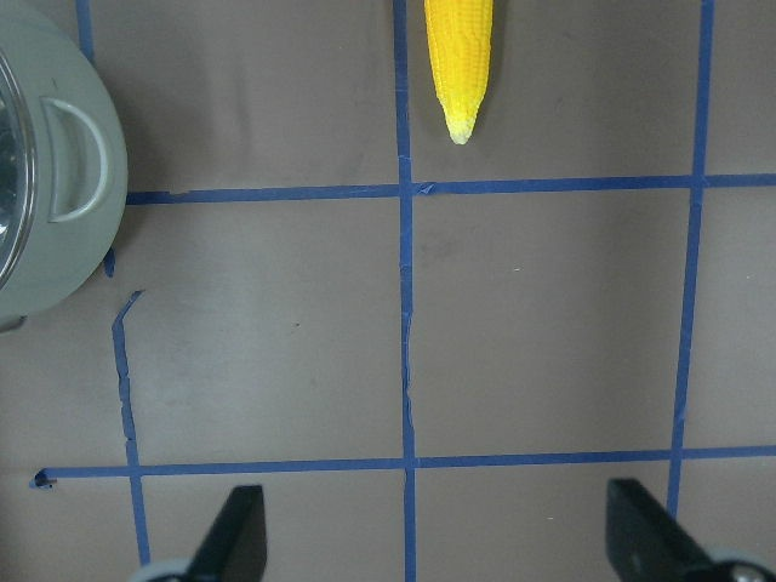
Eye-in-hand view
**Question:** find the forward offset of the corn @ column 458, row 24 from the fingertips along the tool axis
I need it in inches.
**Answer:** 9.9 in

**Question:** Which way and how far, horizontally and vertically, to line the fingers up with the corn (inches)?
**Answer:** 1.3 in to the right; 8.6 in up

